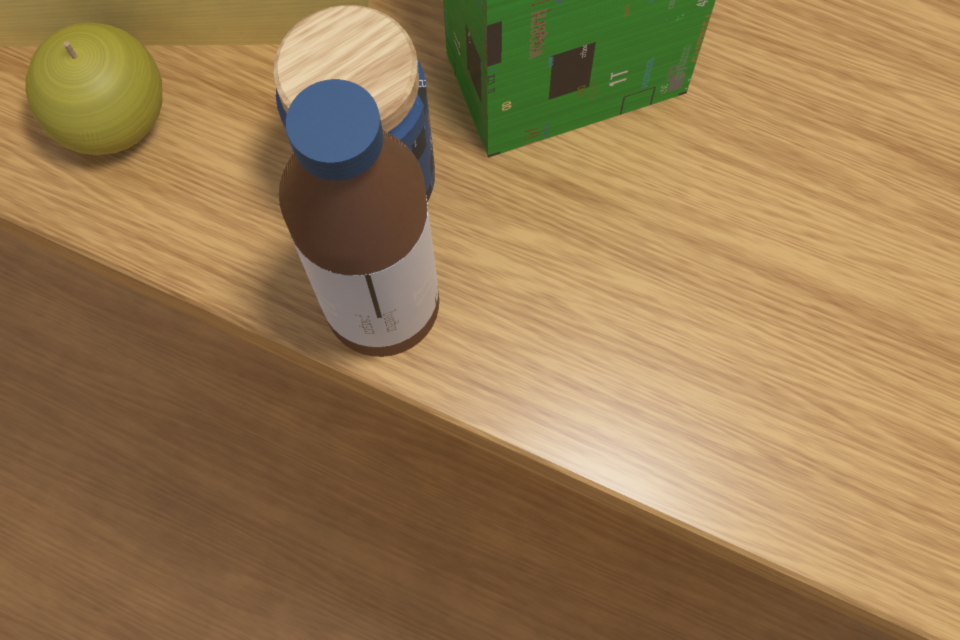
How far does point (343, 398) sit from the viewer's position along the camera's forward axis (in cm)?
135.7

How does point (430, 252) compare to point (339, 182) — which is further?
point (430, 252)

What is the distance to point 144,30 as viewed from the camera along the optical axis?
21.84 inches

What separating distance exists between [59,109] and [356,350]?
0.169 metres

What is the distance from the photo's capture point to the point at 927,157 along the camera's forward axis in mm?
542

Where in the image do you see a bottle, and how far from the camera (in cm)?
(359, 220), 38.8 cm

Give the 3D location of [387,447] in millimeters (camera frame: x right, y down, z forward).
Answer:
(-109, 150, 1336)

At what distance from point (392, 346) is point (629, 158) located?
0.487ft

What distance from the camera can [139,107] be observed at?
0.514 m

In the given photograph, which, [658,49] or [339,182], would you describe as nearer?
[339,182]

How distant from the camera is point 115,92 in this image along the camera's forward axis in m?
0.504

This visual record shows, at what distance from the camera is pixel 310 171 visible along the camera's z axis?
1.206 ft

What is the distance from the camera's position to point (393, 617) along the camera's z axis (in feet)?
4.176

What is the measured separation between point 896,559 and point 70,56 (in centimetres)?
42.0

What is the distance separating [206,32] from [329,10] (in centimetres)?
13.0

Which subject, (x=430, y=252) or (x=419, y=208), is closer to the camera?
(x=419, y=208)

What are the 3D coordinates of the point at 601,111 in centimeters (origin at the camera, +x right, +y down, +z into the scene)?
(5.8, -9.9, 54.0)

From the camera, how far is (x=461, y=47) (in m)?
0.513
